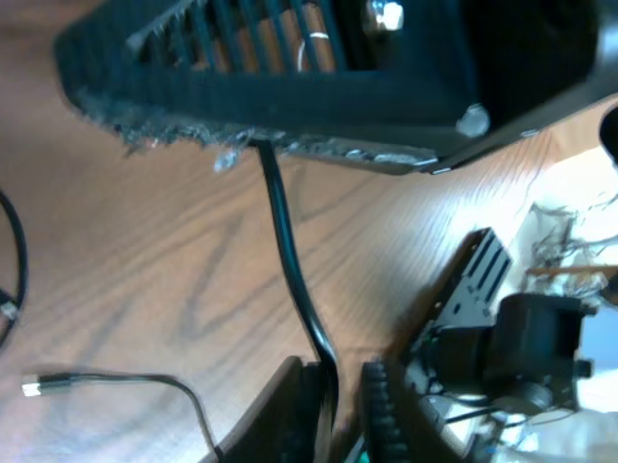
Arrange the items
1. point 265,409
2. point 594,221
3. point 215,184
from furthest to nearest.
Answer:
point 594,221
point 215,184
point 265,409

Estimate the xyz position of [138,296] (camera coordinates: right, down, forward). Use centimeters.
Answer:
(-11.9, 4.6, 30.2)

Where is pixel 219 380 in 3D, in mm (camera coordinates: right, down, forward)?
(-67, 111, 318)

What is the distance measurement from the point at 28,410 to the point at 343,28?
0.283m

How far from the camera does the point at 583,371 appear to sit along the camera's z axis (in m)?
0.269

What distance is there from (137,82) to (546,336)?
316 mm

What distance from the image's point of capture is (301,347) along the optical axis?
1.189ft

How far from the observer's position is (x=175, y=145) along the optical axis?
13.53 inches

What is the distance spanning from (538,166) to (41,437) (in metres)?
0.740

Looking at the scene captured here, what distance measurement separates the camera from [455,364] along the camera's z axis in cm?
36.1

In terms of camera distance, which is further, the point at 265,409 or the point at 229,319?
the point at 229,319

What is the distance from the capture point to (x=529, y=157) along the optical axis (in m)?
0.680

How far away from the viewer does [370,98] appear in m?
0.072

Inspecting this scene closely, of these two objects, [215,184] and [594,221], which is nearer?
[215,184]

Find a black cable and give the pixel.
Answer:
(291, 251)

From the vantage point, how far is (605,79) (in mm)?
50

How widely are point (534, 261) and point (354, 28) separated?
101.95 inches

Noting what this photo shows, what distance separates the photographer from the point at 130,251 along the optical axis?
0.306m
